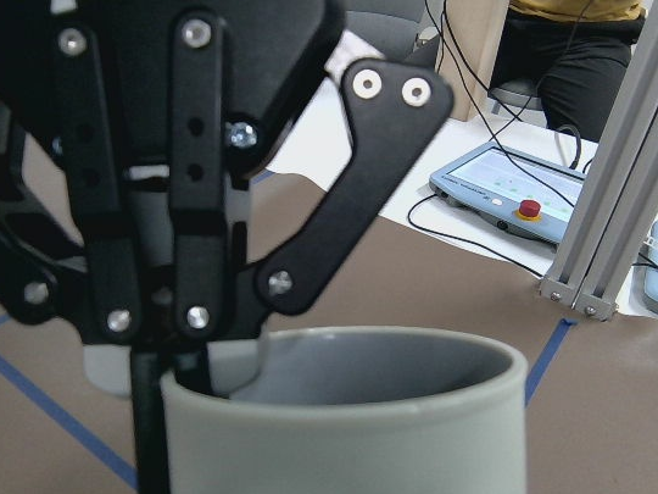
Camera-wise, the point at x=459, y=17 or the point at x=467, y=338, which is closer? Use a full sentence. In the comparison between the point at x=459, y=17 and the point at x=467, y=338, the closer to the camera is the point at x=467, y=338.
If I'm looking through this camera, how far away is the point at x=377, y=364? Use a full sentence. The image puts the point at x=377, y=364 at a depth of 16cm.
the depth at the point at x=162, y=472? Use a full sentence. The point at x=162, y=472 appears at a camera distance of 13cm.
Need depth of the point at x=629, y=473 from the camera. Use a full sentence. The depth of the point at x=629, y=473 is 41cm.
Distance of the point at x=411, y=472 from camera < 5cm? no
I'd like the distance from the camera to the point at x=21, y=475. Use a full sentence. From the lens, the point at x=21, y=475 is about 37cm away.
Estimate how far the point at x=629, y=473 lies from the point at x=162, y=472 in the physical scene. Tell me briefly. Straight-line distance, the point at x=162, y=472 to the point at x=629, y=473: 39cm.
